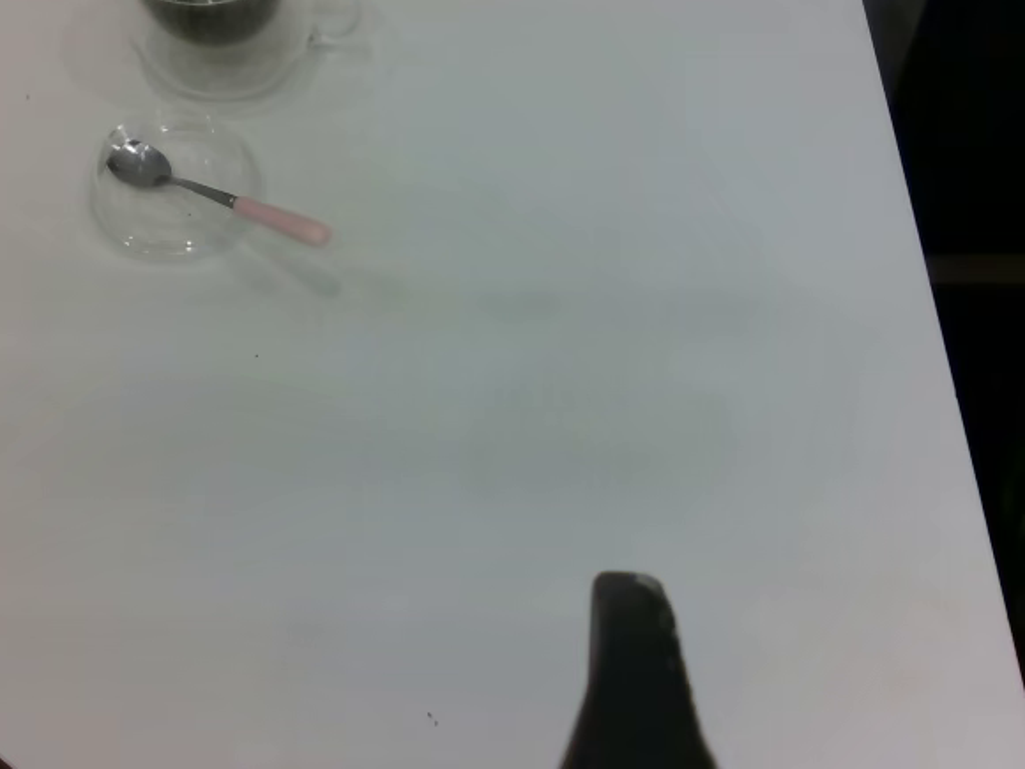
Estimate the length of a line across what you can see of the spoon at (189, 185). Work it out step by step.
Physical size: about 12.4 cm
Edges: (110, 152), (324, 243)
Apparent size = sqrt((324 - 110)^2 + (243 - 152)^2) = 233 px
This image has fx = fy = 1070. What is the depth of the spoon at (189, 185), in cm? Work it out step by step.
Depth = focal length * physical size / apparent size = 1070 * 12.4 / 233 = 56.9 cm
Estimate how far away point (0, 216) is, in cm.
55.3
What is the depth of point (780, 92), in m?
0.616
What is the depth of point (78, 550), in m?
0.471
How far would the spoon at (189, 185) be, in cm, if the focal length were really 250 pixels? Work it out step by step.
Depth = focal length * physical size / apparent size = 250 * 12.4 / 233 = 13.3 cm
